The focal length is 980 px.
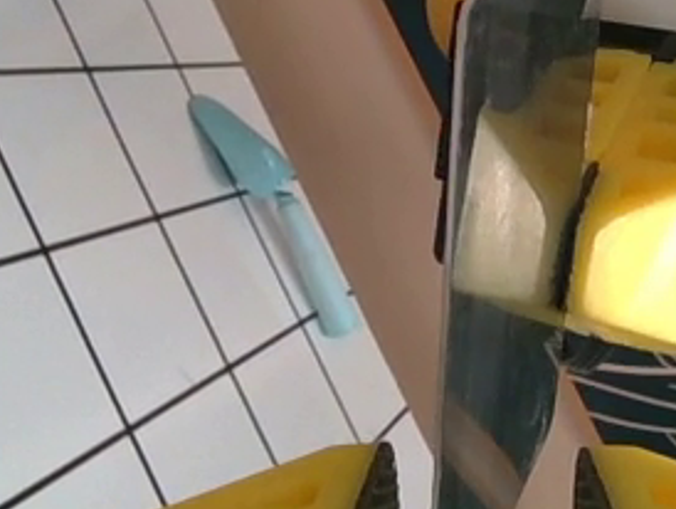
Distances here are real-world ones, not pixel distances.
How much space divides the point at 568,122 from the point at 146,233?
0.495 meters

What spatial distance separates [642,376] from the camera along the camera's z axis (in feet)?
2.529

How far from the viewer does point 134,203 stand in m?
0.598

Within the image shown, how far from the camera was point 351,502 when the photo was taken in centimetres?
8.0

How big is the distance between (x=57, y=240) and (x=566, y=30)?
1.491 ft

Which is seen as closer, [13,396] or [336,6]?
[13,396]

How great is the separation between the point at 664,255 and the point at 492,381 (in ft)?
0.157

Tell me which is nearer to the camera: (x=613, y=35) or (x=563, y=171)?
(x=563, y=171)

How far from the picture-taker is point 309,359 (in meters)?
0.692

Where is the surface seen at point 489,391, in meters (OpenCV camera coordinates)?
(0.018, 0.016, 0.113)

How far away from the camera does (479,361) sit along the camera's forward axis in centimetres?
10.7

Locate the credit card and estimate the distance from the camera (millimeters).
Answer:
[514, 179], 105 millimeters

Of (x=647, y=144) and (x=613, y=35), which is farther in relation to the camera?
(x=613, y=35)

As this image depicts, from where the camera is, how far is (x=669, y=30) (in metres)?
0.211

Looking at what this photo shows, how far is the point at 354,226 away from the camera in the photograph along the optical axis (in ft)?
2.727

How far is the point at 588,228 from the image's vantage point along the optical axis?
5.57 inches

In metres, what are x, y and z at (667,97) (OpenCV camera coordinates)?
(0.060, -0.028, 0.171)

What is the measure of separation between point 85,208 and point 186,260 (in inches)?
3.19
